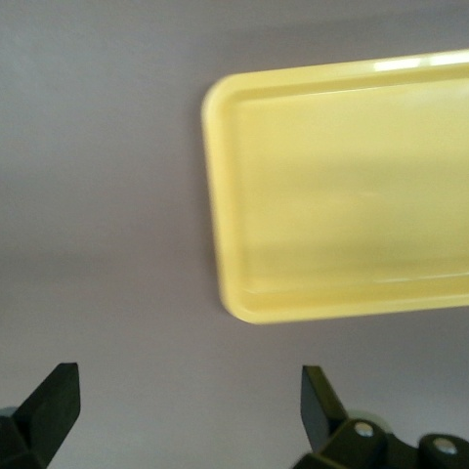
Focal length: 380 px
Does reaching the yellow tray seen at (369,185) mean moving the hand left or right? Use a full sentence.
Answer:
Compared with the jaws, the yellow tray seen at (369,185) is off to the right.
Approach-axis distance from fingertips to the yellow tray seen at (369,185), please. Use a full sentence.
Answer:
The yellow tray seen at (369,185) lies ahead of the gripper tips, along the gripper axis, by 24.8 centimetres.
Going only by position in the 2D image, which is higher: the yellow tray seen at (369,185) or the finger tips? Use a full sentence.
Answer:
The yellow tray seen at (369,185) is higher in the 2D image.
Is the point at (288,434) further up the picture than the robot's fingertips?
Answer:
No.
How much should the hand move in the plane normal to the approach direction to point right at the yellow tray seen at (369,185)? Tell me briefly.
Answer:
Move 17.3 centimetres right and 8.6 centimetres up.
